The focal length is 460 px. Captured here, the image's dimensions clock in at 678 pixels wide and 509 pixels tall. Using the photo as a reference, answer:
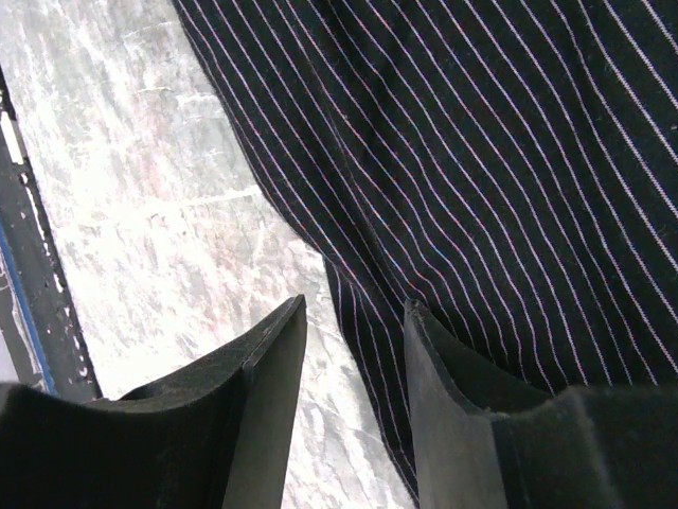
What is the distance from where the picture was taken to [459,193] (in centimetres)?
12.4

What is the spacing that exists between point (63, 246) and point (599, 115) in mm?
298

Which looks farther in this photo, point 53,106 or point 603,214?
point 53,106

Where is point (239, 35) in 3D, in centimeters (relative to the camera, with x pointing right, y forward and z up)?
(-2.9, 13.8, 6.5)

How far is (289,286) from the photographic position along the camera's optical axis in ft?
0.606

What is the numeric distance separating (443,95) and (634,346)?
7.9 cm

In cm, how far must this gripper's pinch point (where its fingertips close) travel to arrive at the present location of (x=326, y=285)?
2.6

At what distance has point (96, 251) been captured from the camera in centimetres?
26.8

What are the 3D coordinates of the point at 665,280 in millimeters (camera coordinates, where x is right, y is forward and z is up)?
(74, 98, -6)

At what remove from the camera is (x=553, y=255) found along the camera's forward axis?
0.115 m

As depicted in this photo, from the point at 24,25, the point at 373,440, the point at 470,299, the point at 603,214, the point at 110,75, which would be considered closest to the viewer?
the point at 603,214

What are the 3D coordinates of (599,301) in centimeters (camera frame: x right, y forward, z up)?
(6.5, 11.0, -1.2)

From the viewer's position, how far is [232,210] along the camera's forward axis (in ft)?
0.631

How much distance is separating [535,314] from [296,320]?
0.065 metres

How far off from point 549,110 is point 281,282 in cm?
11.8

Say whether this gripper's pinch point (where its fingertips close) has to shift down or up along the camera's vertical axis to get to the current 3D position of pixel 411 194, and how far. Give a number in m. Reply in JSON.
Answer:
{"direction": "up", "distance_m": 0.035}

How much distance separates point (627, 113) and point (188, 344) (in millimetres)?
213

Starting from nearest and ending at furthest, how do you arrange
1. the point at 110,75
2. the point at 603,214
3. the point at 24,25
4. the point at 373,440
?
the point at 603,214 < the point at 373,440 < the point at 110,75 < the point at 24,25

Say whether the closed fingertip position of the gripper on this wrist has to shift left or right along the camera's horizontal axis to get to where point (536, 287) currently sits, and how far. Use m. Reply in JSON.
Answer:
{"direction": "right", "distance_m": 0.048}

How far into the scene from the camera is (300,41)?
0.129 m

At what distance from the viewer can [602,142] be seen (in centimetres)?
10.0

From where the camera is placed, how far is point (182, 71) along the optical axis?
188 mm

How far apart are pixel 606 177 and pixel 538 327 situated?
0.043 metres

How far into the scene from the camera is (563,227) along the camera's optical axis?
112mm

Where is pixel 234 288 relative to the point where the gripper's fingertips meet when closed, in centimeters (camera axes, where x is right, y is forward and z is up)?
(-5.0, 5.6, 0.3)

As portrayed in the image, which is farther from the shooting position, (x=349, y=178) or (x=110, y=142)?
(x=110, y=142)

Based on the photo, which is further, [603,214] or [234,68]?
[234,68]
